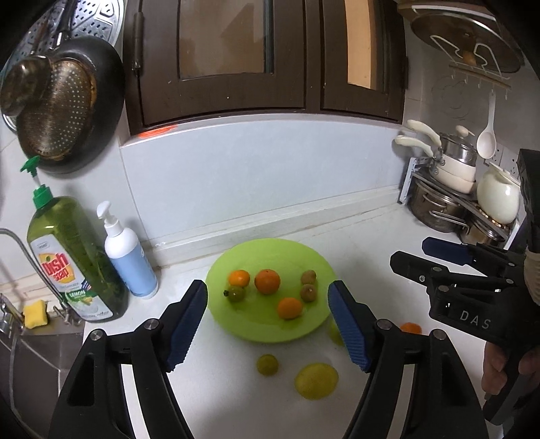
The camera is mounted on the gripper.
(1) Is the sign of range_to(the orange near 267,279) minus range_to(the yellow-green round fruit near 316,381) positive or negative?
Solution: positive
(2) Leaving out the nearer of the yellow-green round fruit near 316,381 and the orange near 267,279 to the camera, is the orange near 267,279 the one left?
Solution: yes
